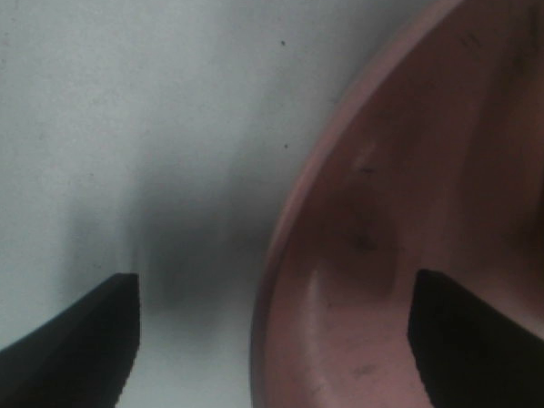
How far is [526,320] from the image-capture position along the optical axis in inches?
5.20

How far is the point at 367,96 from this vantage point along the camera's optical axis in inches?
4.29

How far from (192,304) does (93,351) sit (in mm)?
32

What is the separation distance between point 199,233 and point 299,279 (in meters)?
0.029

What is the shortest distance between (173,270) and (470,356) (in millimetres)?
72

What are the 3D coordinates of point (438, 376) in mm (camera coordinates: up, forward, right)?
(-40, 107, 38)

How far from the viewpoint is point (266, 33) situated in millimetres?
105

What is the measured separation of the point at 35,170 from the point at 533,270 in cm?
13.3

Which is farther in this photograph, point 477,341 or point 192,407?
point 192,407

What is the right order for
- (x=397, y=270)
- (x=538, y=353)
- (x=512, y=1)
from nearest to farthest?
(x=538, y=353) → (x=512, y=1) → (x=397, y=270)

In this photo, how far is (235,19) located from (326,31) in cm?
2.1

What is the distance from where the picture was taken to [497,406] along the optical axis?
8.3 cm

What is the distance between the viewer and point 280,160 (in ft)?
0.370

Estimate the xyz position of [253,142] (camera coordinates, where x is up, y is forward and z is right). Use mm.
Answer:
(15, 111, -5)

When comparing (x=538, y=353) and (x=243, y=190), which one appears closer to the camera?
(x=538, y=353)

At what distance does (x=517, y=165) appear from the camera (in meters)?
0.118

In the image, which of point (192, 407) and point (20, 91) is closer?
point (20, 91)

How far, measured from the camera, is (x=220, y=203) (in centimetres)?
11.5

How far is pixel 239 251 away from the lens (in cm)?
11.9

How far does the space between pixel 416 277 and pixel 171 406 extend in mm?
76

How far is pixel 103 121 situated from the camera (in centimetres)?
10.7

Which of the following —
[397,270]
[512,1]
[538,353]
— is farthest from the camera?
[397,270]

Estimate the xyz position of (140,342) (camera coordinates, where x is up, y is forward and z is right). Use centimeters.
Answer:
(-3.7, 12.3, -3.5)
